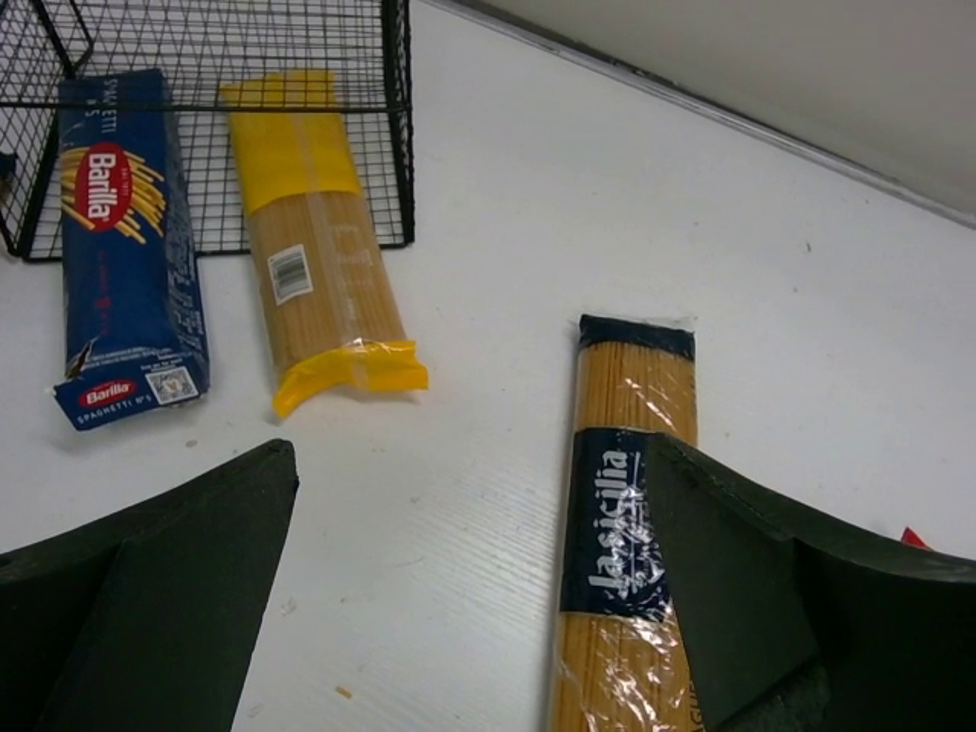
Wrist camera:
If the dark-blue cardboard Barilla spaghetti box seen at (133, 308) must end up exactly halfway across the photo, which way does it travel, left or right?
Right.
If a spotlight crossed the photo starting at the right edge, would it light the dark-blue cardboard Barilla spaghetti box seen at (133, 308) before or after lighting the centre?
After.
